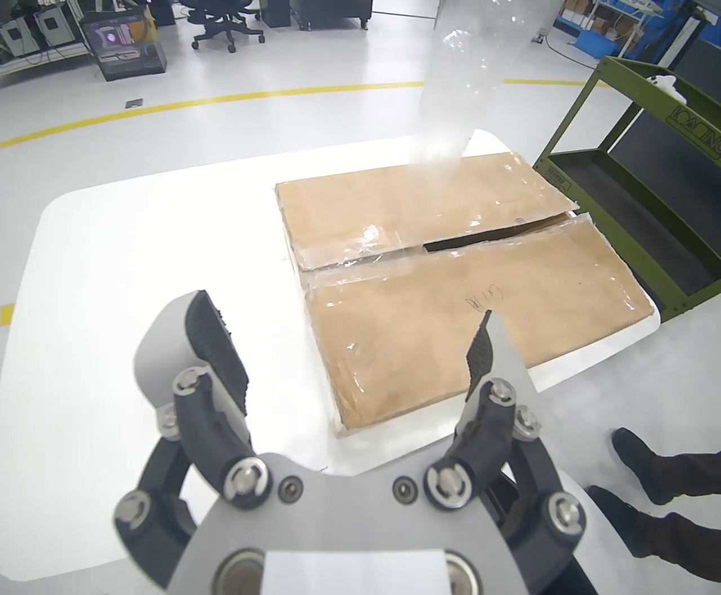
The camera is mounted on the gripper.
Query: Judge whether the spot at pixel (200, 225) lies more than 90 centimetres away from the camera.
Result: no
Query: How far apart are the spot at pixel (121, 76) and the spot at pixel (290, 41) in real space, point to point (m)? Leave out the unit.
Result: 1.624
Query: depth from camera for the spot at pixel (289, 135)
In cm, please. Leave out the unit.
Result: 171.7
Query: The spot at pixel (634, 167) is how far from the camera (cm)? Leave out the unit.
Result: 92.8
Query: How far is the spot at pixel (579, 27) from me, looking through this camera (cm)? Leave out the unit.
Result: 347.1
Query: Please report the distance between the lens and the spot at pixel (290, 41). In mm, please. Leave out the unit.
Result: 2606
